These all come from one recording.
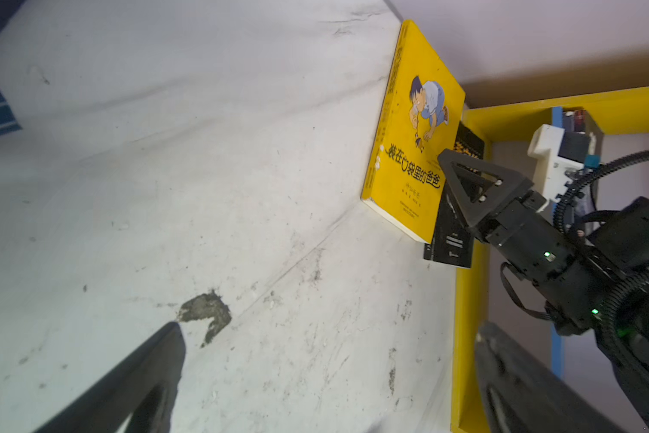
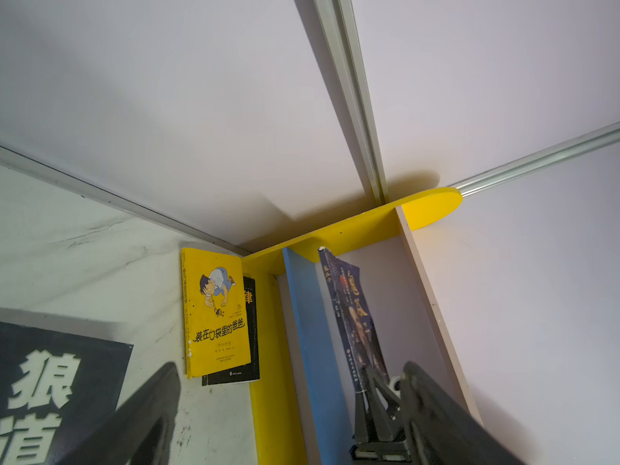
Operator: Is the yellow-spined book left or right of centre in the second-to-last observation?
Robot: Right.
